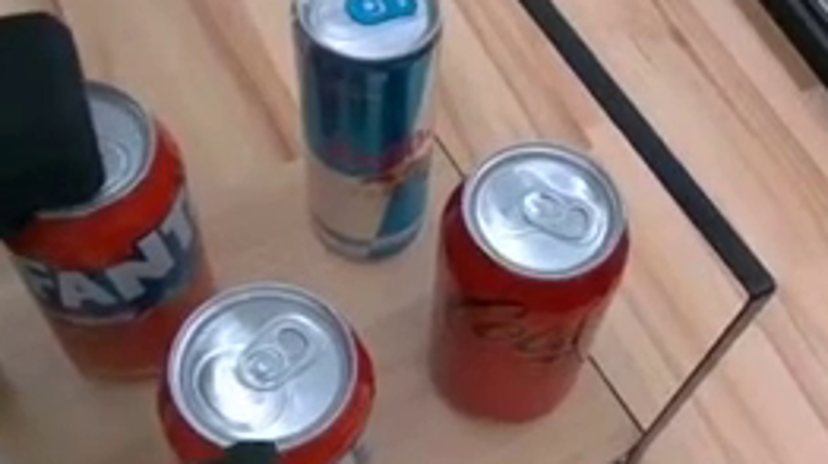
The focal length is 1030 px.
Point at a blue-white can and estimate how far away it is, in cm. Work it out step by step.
Location: (361, 86)
Edges: (301, 105), (431, 105)
Size in pixels = 431 - 301 = 130 px
Actual size ≈ 4.8 cm
Distance from the camera = focal length * actual size / size in pixels = 1030 * 4.8 / 130 = 38.0 cm
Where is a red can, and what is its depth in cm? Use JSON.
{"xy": [529, 279], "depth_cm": 33.2}
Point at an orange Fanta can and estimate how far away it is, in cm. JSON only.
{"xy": [118, 228], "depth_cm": 32.9}
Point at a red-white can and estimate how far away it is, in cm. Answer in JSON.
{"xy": [270, 386], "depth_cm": 30.1}
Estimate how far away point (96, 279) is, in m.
0.340
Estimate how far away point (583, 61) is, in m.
0.360
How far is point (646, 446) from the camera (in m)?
0.443
